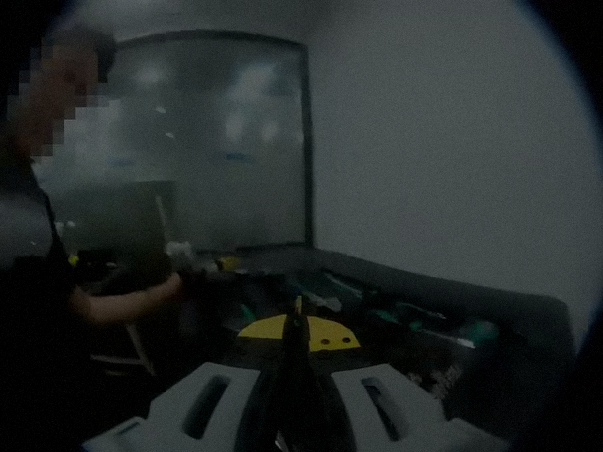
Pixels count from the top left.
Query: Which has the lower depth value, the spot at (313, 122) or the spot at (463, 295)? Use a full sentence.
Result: In this photo, of the spot at (313, 122) and the spot at (463, 295), the one closer to the camera is the spot at (463, 295).
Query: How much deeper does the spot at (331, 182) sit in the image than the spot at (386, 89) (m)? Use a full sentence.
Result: Seen from the camera, the spot at (331, 182) lies further off than the spot at (386, 89) by about 0.407 m.
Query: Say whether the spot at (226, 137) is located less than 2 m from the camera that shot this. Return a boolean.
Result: True
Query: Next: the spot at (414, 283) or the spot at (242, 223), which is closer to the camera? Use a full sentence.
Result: Looking at the spot at (414, 283) and the spot at (242, 223), what sits nearer the lens is the spot at (414, 283).
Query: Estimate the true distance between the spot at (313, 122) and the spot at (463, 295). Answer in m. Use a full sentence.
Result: As the crow flies, the spot at (313, 122) to the spot at (463, 295) is 1.126 m.
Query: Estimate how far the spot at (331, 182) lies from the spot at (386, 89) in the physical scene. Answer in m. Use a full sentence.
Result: Taking depth into account, the spot at (386, 89) and the spot at (331, 182) are 0.528 m apart.
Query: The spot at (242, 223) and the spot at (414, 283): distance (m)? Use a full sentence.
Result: The spot at (414, 283) lies at a distance from the spot at (242, 223) of about 0.862 m.
